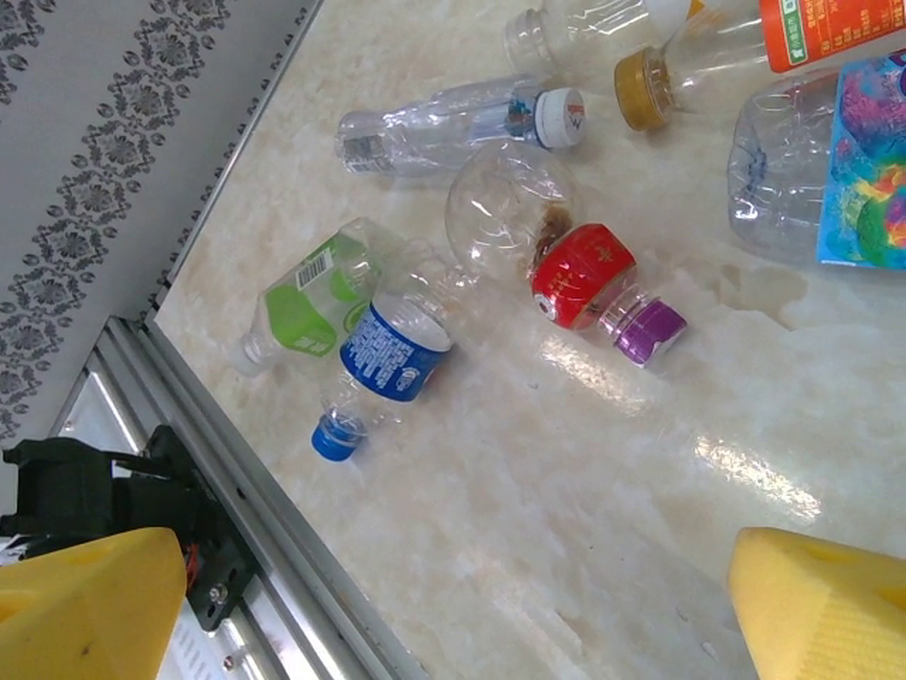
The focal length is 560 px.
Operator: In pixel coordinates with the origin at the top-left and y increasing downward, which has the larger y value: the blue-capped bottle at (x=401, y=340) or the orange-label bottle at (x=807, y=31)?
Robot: the blue-capped bottle
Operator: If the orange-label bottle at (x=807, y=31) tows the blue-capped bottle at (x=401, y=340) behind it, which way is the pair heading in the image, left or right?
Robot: right
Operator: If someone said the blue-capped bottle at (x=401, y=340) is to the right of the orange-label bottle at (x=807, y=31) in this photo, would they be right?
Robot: no
